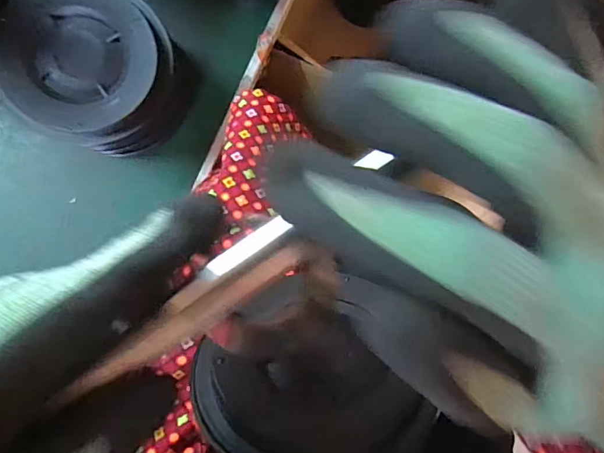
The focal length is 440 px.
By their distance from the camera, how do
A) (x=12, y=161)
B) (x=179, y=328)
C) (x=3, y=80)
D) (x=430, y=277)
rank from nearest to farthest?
1. (x=430, y=277)
2. (x=179, y=328)
3. (x=3, y=80)
4. (x=12, y=161)

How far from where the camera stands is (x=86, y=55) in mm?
346

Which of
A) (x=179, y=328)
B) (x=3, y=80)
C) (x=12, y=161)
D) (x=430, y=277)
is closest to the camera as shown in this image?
(x=430, y=277)

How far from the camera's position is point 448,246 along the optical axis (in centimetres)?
9.6

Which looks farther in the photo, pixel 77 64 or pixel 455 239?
pixel 77 64

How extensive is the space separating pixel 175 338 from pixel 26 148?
362mm

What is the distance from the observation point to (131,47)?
343 millimetres

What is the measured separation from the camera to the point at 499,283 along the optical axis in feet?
0.314

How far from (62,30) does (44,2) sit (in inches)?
0.84

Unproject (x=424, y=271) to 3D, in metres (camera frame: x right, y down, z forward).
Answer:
(0.028, 0.010, 0.096)

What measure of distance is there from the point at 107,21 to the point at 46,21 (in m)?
0.040

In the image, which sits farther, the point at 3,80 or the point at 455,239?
the point at 3,80

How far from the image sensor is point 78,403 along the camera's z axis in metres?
0.133

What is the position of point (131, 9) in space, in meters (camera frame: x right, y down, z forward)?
(-0.121, -0.161, 0.338)

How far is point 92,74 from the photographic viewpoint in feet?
1.140

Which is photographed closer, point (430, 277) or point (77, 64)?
point (430, 277)

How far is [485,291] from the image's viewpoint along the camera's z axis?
0.315ft

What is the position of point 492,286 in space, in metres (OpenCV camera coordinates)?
(0.044, 0.014, 0.096)

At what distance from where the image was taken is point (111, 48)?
0.345 metres

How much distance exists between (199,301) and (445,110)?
0.092m

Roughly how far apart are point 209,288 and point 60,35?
0.960 ft

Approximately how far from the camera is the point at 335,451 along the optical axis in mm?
206
